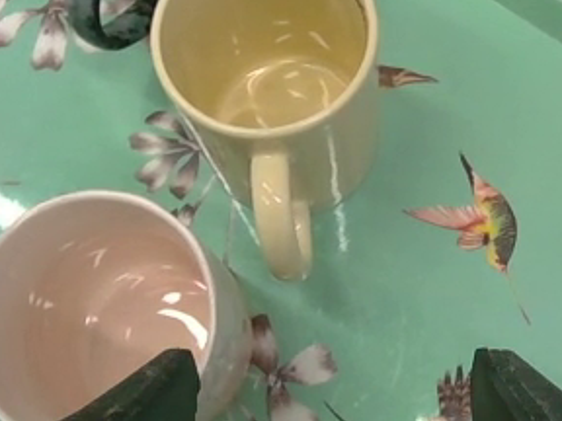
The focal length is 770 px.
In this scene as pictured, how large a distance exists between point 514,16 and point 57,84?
0.225m

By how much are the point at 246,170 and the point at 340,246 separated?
0.243 feet

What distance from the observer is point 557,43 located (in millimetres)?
366

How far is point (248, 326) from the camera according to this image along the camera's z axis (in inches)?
12.91

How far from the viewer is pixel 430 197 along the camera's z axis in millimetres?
351

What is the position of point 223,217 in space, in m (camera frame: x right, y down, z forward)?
(-0.026, 0.004, 0.360)

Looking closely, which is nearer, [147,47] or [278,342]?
[278,342]

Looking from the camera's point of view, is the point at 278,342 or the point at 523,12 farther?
the point at 523,12

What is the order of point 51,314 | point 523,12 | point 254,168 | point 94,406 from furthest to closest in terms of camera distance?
point 523,12, point 51,314, point 254,168, point 94,406

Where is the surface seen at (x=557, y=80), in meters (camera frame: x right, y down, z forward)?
(0.132, -0.062, 0.361)

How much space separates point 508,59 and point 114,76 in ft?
0.626

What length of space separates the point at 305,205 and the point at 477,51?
0.120m

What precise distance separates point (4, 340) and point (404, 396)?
0.162 m

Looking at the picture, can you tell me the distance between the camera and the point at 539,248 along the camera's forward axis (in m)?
0.338

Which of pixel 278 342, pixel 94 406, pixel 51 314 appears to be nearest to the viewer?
pixel 94 406

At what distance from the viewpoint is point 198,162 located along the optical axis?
370 millimetres

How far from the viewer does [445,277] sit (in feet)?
1.114

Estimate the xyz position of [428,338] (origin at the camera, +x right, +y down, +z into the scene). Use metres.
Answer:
(0.065, 0.057, 0.333)

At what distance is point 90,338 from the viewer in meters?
0.349

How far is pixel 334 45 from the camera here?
1.109 feet

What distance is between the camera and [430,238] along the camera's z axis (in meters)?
0.346

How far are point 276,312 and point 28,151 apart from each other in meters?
0.143
